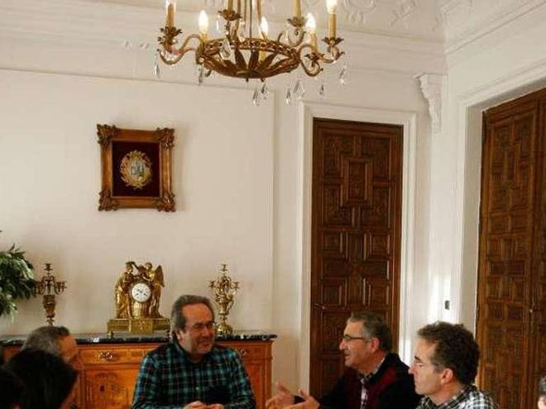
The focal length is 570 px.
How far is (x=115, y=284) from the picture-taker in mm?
4454

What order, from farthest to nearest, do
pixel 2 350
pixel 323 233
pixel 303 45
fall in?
pixel 323 233 > pixel 2 350 > pixel 303 45

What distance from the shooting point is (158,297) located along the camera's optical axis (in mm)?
4318

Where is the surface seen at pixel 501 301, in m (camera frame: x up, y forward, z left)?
(-0.76, 4.44, -1.81)

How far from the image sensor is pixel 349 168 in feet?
16.4

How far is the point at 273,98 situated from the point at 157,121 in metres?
0.98

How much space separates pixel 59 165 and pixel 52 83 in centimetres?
62

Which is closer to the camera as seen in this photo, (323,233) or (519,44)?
(519,44)

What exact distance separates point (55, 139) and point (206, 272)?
156 centimetres

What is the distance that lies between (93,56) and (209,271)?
1.93m

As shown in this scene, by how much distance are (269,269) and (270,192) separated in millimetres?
646

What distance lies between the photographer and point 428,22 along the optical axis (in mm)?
4959

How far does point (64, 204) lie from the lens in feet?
14.3

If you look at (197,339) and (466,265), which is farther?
(466,265)

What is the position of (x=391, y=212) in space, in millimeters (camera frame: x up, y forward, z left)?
(-75, 5109, -1075)

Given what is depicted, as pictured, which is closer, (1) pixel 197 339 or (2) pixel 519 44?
(1) pixel 197 339

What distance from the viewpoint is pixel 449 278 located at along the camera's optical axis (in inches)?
192

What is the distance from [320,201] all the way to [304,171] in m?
0.30

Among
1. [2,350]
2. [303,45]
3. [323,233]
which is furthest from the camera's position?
[323,233]

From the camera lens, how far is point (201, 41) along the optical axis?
96.3 inches

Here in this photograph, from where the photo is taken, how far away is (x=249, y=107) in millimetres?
4743

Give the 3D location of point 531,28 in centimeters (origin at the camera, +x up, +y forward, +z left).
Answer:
(127, 405, -187)

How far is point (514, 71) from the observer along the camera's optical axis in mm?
4178
